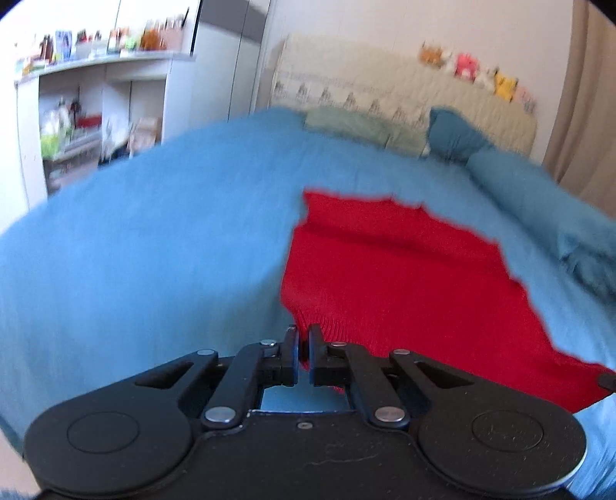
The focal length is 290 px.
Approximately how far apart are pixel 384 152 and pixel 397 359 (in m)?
1.22

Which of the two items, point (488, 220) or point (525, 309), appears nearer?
point (525, 309)

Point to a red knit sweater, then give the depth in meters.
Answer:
(388, 269), 0.399 meters

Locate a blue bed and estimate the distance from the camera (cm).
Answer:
(146, 245), 33.3 cm

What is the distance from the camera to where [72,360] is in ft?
0.61

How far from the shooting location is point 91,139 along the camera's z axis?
0.82 metres

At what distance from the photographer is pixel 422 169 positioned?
1031 millimetres

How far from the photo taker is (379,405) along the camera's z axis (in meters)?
0.06

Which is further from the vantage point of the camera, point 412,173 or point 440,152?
point 440,152

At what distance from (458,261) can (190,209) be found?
46.7 cm

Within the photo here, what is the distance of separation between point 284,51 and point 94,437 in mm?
1955

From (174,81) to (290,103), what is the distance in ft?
2.97

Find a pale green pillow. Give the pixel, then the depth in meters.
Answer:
(354, 129), 1.248 meters

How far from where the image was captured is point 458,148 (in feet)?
4.44

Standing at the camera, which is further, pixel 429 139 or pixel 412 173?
pixel 429 139

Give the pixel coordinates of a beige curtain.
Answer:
(581, 96)

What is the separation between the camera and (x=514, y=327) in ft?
1.13

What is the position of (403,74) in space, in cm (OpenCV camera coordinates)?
(58.5, -115.6, 135.6)

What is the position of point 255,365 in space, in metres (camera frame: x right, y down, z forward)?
(-0.016, 0.031, 0.088)

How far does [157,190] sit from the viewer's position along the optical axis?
0.46m

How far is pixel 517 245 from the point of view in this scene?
2.022 ft

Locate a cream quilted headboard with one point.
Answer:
(404, 96)
